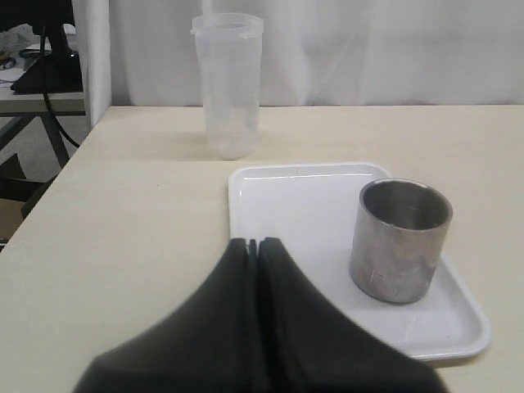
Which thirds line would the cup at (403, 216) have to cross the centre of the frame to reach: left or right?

Left

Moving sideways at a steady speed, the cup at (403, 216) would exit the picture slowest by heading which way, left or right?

Left

